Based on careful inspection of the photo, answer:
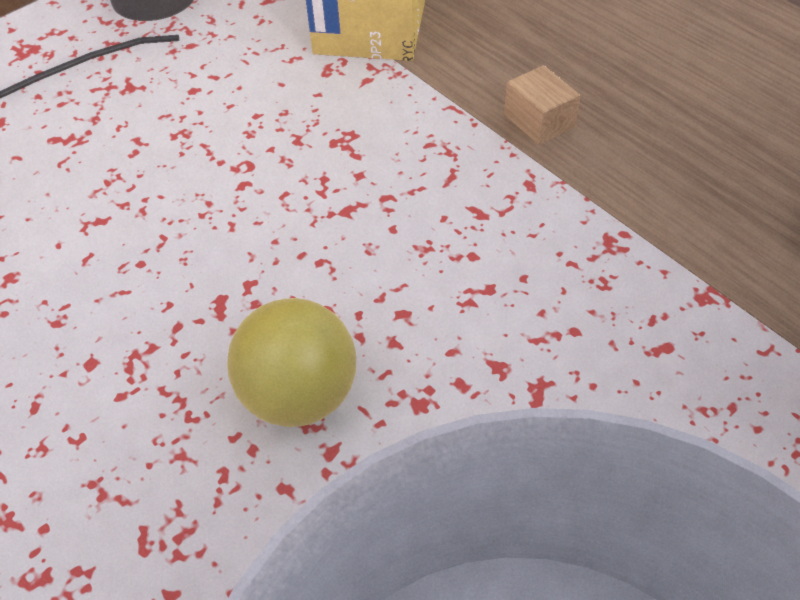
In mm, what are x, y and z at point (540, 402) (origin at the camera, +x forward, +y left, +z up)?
(388, -65, -47)

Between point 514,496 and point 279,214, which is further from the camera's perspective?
point 279,214

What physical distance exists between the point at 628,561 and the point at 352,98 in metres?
0.325

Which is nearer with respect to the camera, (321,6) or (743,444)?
(743,444)

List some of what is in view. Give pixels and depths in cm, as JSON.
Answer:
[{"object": "ball", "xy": [291, 362], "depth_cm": 34.3}]

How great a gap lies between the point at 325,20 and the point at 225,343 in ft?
0.754

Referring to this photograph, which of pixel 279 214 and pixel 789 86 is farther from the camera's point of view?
pixel 789 86

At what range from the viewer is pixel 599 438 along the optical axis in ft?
0.854

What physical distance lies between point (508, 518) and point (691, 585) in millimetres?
70

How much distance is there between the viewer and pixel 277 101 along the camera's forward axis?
0.522 metres

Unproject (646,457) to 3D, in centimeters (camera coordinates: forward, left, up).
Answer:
(26.2, -7.7, -4.9)

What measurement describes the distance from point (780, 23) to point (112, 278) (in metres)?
0.454

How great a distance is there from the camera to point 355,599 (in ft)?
1.017

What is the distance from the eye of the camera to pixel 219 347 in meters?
0.411

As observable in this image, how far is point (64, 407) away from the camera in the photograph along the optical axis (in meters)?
0.392

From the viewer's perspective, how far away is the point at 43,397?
1.299ft

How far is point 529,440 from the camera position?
0.265 m

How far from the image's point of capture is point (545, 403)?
38.8 cm
